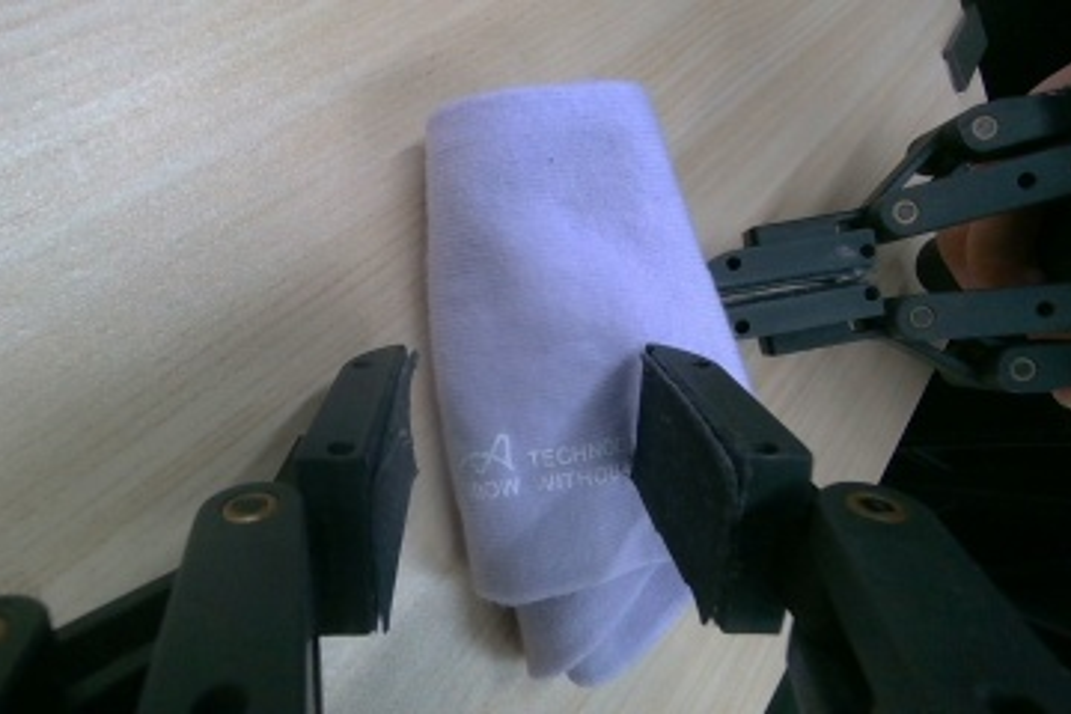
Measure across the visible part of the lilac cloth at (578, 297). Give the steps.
True size ≈ 8.9 cm
Edges: (549, 88), (631, 662)
Apparent size = √((631 − 549)² + (662 − 88)²) = 580 px
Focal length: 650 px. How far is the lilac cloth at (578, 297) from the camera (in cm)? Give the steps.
Distance = focal length × true size ÷ apparent size = 650 × 8.9 ÷ 580 = 10.0 cm
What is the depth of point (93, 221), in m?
0.089
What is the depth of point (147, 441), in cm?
9.2
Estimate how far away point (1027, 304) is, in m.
0.130
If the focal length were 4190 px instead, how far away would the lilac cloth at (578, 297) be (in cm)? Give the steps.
Distance = focal length × true size ÷ apparent size = 4190 × 8.9 ÷ 580 = 64.3 cm
